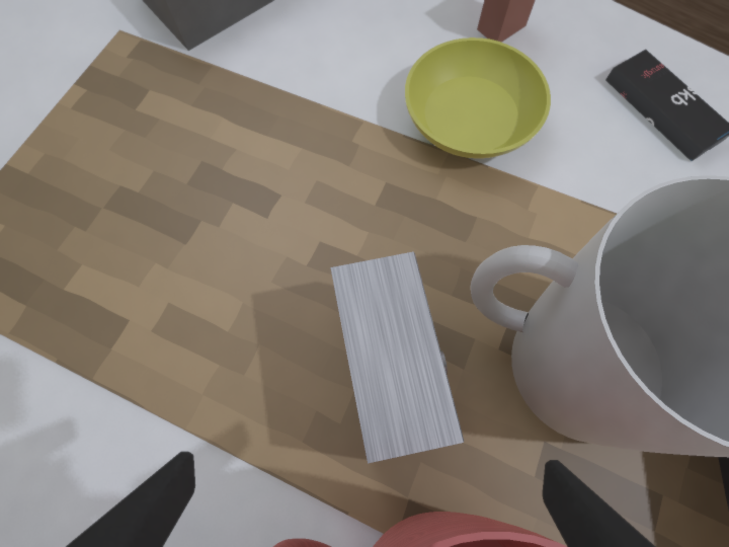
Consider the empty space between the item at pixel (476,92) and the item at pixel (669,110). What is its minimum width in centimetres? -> 5.5
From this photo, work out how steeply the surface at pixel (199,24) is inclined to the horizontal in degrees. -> 90
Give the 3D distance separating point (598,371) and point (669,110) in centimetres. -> 22.3
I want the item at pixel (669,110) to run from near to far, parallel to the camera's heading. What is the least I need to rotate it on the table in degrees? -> 31
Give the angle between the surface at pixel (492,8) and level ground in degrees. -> 90
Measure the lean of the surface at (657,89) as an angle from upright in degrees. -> 90
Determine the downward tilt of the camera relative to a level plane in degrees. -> 69
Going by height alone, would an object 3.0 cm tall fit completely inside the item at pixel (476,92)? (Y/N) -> N
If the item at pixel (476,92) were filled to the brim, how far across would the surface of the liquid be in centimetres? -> 8.2
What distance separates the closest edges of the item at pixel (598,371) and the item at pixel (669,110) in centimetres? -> 11.2
